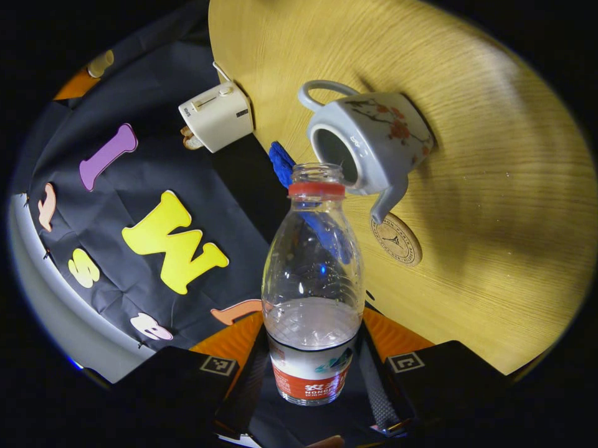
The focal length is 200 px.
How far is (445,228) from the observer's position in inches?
5.75

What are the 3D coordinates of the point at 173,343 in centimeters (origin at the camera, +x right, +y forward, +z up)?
(-62.1, 64.5, -63.8)

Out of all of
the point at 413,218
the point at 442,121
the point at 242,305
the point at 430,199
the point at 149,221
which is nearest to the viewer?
the point at 442,121

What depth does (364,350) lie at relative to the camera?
8.1cm

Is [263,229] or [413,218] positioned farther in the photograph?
[263,229]

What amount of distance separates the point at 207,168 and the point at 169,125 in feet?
0.83

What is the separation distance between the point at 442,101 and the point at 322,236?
116 mm

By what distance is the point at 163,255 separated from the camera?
22.43 inches

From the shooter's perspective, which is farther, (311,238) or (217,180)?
(217,180)

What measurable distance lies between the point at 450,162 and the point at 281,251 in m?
0.13

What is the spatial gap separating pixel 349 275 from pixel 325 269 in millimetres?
14

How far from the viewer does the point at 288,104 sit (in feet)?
0.86

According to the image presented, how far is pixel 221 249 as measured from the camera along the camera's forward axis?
23.80 inches

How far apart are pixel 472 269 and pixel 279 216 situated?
0.54 m

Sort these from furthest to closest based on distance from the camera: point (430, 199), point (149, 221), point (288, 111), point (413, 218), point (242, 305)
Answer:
point (242, 305) → point (149, 221) → point (288, 111) → point (413, 218) → point (430, 199)

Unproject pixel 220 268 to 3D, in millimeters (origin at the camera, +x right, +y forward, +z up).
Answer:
(-269, 622, -169)

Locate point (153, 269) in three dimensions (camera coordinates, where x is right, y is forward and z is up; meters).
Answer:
(-0.539, 0.572, -0.182)

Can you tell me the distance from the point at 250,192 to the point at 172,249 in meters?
0.34

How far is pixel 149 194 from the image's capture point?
521 mm

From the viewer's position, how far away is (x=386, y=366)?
57mm

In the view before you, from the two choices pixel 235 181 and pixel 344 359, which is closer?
pixel 344 359

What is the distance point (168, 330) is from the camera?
0.64 m

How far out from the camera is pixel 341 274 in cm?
8.6
